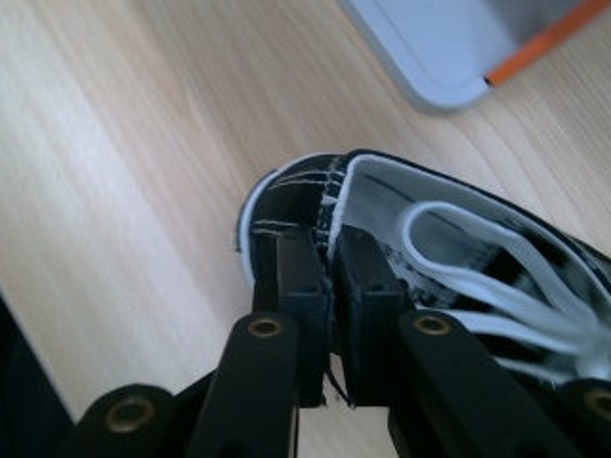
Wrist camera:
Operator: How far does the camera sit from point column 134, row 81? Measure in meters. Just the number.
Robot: 0.203
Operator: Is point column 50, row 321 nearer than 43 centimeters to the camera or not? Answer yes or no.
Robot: yes
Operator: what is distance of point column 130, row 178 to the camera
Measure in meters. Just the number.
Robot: 0.199
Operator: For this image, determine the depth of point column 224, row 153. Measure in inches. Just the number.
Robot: 8.0
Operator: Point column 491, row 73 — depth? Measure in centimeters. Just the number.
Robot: 19.4
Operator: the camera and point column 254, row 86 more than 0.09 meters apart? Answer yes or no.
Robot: yes
